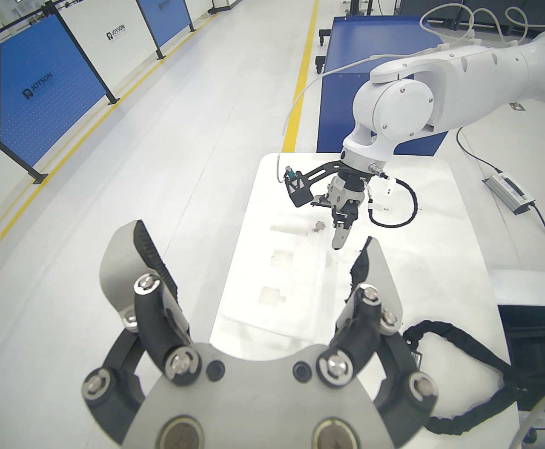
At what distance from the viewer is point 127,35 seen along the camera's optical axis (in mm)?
2677

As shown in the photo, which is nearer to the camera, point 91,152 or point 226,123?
point 226,123

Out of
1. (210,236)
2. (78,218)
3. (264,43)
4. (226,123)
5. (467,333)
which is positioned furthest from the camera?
(264,43)

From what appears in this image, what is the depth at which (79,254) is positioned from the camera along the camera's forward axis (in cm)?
138.9

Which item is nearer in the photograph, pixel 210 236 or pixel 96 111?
pixel 210 236

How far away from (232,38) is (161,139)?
2756 millimetres

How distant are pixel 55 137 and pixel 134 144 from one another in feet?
3.535

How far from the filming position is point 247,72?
8.212ft

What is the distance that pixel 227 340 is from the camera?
0.433m

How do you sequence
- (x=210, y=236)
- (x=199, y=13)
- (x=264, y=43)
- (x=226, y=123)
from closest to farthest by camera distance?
(x=210, y=236), (x=226, y=123), (x=264, y=43), (x=199, y=13)

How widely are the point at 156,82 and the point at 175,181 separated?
223.7cm

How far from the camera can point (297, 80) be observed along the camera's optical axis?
2193mm

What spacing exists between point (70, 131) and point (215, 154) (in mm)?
2161

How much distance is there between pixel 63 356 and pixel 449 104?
1.789 meters

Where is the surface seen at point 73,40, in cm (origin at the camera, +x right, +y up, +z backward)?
(-214.4, 216.1, -203.9)

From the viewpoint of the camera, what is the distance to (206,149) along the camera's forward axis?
5.850 feet

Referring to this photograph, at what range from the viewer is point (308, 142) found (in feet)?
5.416

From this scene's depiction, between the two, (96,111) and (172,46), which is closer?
(96,111)

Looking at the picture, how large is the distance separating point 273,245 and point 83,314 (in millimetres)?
1344

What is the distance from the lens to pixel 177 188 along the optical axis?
62.54 inches

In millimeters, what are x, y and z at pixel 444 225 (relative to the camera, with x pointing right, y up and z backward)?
(471, 5, -499)

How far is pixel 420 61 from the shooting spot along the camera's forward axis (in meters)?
0.243

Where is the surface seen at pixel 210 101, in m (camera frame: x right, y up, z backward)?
(-0.563, 1.412, -2.236)
